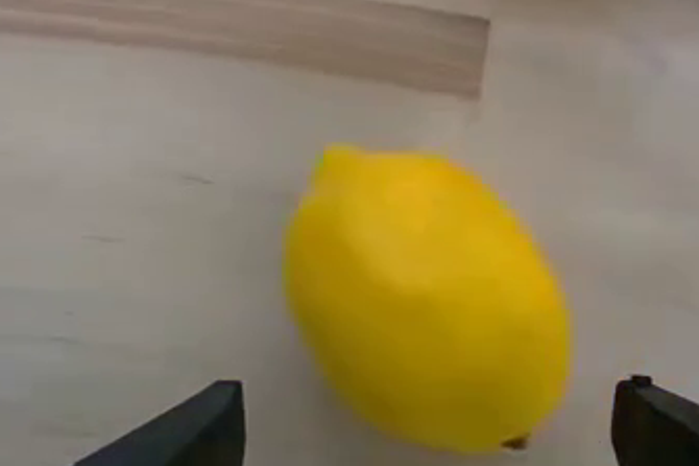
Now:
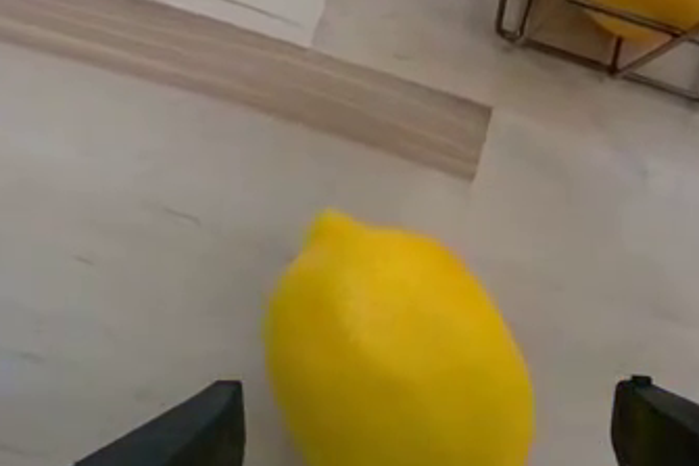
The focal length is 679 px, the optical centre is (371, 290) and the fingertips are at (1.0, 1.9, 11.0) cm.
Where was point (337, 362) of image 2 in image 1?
[356, 297]
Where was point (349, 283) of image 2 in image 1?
[358, 213]
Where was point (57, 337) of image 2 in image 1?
[87, 318]
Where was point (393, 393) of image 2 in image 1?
[417, 317]
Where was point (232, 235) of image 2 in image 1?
[245, 191]
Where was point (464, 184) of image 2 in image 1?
[470, 104]
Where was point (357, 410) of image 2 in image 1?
[383, 339]
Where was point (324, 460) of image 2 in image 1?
[357, 395]
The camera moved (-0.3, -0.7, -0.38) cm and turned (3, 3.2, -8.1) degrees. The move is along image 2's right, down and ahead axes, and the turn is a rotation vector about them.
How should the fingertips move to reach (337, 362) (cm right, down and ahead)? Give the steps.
Same point in image 1: (356, 297)
Lens distortion: small
Corrected for the turn = (356, 297) rotated by (-3, -3.2, 8.1) degrees = (315, 328)
Parallax in y = 328 − 362 = -34 px
Pixels from centre = 328 − 290 = 38 px
Depth = (focal length × move down − pixels from centre × move ahead) ÷ parallax = (679 × (-0.7) − 38 × (-0.38)) ÷ (-34) = (-475.3 − (-14.44)) ÷ (-34) = -460.86 ÷ (-34) = 13.6 cm
Right of the camera = (x − centre x) × depth ÷ focal length = (337 − 371) × 13.6 ÷ 679 = -0.7 cm
Down from the camera = (y − centre y) × depth ÷ focal length = (362 − 290) × 13.6 ÷ 679 = 1.4 cm
From the fingertips = (right, down, depth) − fingertips = (-0.7, 1.4, 13.6) − (1.0, 1.9, 11.0) = (-1.7, -0.5, 2.6) cm
Would closing now pinch that exact spot? no
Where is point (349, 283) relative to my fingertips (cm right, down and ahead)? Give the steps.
Same point in image 1: (358, 213)
Lens distortion: small
Corrected for the turn = (358, 213) rotated by (-3, -3.2, 8.1) degrees = (329, 245)
Parallax in y = 245 − 283 = -38 px
Pixels from centre = 245 − 290 = -45 px
Depth = (focal length × move down − pixels from centre × move ahead) ÷ parallax = (679 × (-0.7) − (-45) × (-0.38)) ÷ (-38) = (-475.3 − 17.1) ÷ (-38) = -492.4 ÷ (-38) = 13.0 cm
Right of the camera = (x − centre x) × depth ÷ focal length = (349 − 371) × 13.0 ÷ 679 = -0.4 cm
Down from the camera = (y − centre y) × depth ÷ focal length = (283 − 290) × 13.0 ÷ 679 = -0.1 cm
From the fingertips = (right, down, depth) − fingertips = (-0.4, -0.1, 13.0) − (1.0, 1.9, 11.0) = (-1.4, -2.0, 2.0) cm
Would closing now pinch that exact spot? no
